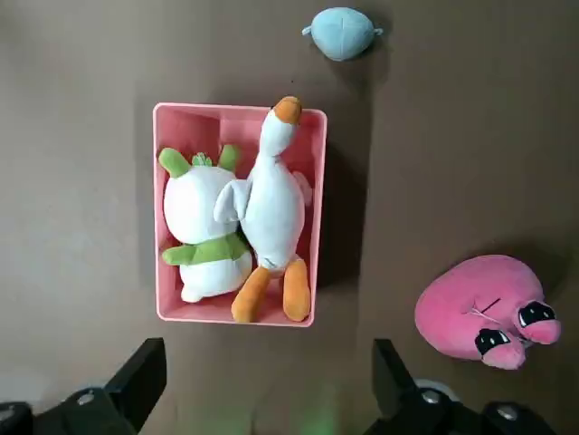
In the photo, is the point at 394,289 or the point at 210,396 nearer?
the point at 394,289

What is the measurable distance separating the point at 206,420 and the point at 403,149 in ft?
2.056

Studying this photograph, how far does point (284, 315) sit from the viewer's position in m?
0.555

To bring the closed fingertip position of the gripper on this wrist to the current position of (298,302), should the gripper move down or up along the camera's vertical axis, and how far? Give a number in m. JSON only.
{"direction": "down", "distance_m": 0.072}

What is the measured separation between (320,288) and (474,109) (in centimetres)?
39.5

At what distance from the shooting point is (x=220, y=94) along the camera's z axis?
0.571 metres

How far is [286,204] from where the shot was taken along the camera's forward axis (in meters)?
0.516

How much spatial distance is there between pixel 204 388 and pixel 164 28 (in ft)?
2.094

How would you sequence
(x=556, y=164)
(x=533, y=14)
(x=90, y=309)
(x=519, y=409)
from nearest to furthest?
1. (x=519, y=409)
2. (x=533, y=14)
3. (x=556, y=164)
4. (x=90, y=309)

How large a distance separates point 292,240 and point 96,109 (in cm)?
39.3

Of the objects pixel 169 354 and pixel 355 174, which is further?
pixel 169 354

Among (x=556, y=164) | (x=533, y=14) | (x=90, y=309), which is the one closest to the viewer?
(x=533, y=14)

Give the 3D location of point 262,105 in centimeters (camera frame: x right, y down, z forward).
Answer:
(-4.6, -18.6, 57.3)

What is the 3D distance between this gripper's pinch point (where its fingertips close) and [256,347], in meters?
0.531

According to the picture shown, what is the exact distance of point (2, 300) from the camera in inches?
25.24

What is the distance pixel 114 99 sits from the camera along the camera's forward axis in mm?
575

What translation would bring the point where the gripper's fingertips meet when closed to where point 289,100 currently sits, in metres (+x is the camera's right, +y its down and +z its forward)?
(0.006, -0.203, 0.282)

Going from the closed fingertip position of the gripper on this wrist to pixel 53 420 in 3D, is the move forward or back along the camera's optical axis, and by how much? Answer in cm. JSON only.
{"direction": "back", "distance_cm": 6.2}

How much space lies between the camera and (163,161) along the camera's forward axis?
0.486m

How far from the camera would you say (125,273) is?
0.629 metres

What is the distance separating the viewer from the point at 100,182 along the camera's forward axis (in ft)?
1.968

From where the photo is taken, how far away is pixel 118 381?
107 millimetres

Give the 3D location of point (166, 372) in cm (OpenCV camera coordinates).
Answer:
(-5.0, 6.1, 13.9)

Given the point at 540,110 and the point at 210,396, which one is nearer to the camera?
the point at 540,110

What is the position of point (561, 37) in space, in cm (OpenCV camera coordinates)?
(42.3, -28.4, 54.6)

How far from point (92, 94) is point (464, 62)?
0.607 meters

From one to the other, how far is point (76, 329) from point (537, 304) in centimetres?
76.1
